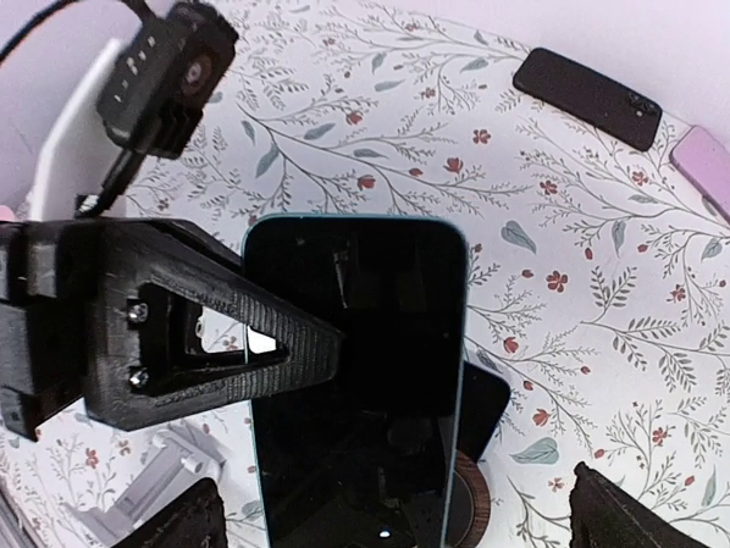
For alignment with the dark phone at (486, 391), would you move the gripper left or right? right
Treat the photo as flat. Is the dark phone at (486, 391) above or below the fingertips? above
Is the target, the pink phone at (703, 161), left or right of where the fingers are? right
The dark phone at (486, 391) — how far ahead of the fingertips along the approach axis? approx. 14.9 centimeters
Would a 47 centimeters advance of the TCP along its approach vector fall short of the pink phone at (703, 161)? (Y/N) N
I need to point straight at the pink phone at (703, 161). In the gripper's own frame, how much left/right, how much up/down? 29.3 centimeters right and 6.8 centimeters up
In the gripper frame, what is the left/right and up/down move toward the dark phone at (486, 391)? 6.2 centimeters right and 8.6 centimeters down
